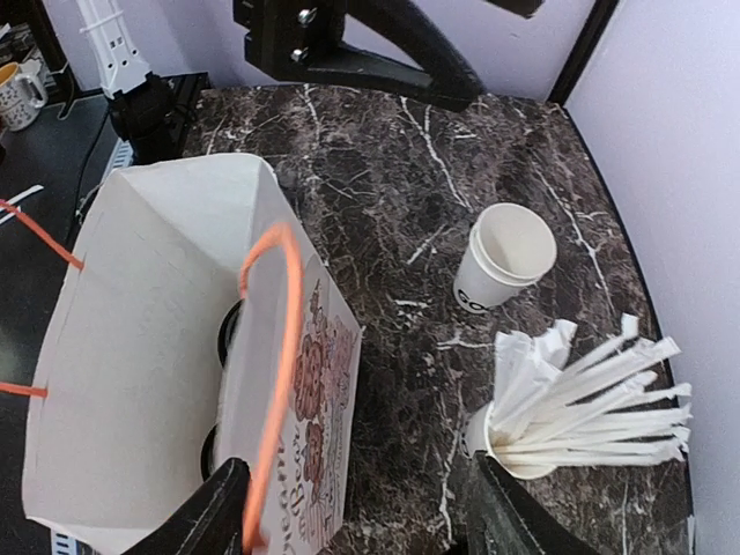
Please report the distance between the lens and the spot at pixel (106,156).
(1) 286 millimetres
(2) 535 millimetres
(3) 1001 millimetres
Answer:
2
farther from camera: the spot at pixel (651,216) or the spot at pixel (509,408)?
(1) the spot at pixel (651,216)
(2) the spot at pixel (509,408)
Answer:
1
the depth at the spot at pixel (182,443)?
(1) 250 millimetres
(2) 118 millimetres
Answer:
1
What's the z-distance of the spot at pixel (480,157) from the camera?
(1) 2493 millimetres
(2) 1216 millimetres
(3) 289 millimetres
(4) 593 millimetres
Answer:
4
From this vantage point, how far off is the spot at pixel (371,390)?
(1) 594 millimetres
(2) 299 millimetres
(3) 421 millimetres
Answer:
3
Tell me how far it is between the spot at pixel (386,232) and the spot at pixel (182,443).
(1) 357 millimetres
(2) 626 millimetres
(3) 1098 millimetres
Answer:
1
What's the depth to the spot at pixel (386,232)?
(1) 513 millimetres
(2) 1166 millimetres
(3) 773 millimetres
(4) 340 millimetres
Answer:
1
